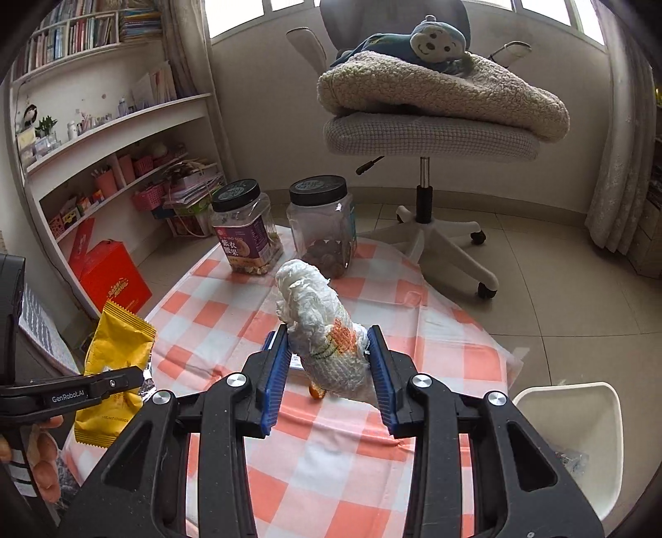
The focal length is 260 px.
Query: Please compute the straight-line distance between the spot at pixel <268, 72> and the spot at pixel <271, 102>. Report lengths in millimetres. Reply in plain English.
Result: The spot at pixel <268, 72> and the spot at pixel <271, 102> are 171 millimetres apart.
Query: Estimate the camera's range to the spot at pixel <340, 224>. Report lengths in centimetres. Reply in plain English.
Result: The spot at pixel <340, 224> sits 39.1 centimetres from the camera.
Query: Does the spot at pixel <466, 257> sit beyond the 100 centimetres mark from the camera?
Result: no
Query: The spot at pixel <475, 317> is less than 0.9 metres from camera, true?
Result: yes
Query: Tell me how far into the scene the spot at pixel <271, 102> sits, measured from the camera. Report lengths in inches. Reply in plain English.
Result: The spot at pixel <271, 102> is at a depth of 41.6 inches.
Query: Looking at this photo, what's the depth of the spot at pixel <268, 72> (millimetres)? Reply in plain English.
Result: In this image, the depth of the spot at pixel <268, 72> is roughly 953 millimetres.
